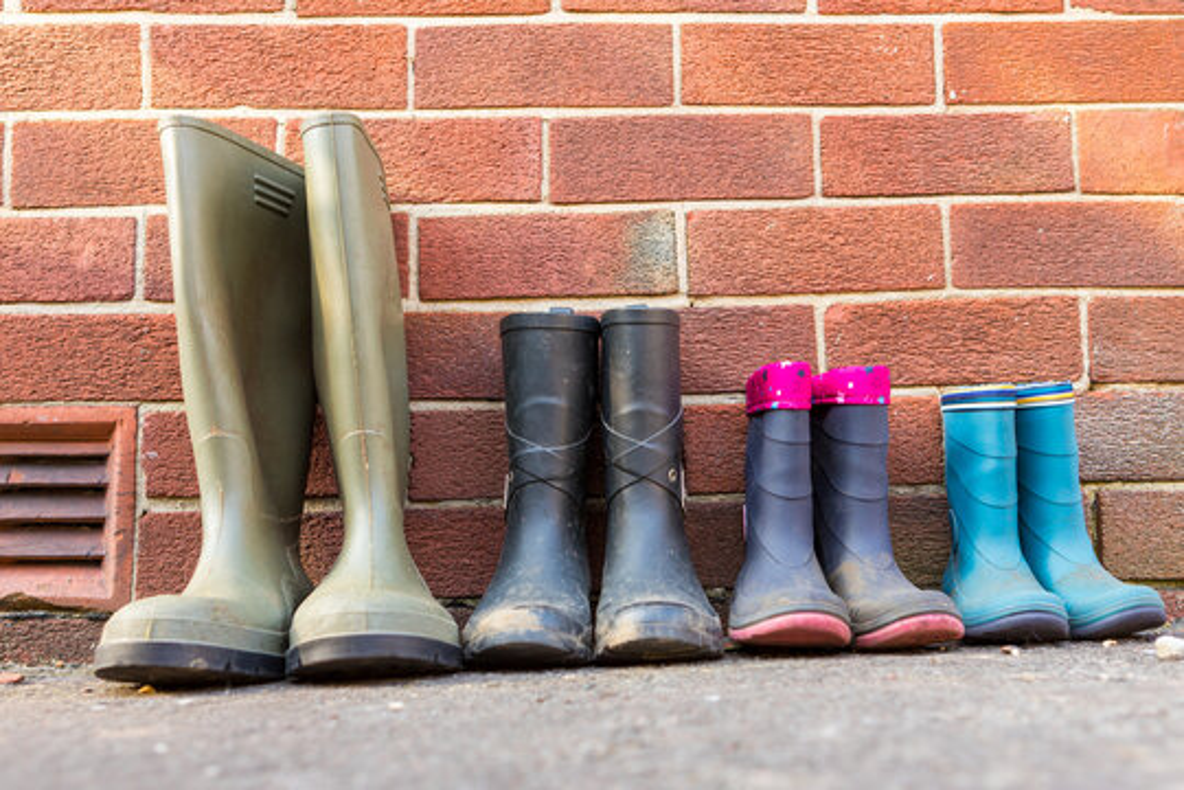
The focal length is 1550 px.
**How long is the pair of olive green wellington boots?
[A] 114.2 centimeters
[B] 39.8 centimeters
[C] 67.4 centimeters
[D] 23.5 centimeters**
[B] 39.8 centimeters

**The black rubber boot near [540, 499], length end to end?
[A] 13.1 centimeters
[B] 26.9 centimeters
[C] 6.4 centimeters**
[B] 26.9 centimeters

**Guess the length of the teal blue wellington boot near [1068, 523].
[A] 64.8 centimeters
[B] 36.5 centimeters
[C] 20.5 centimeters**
[C] 20.5 centimeters

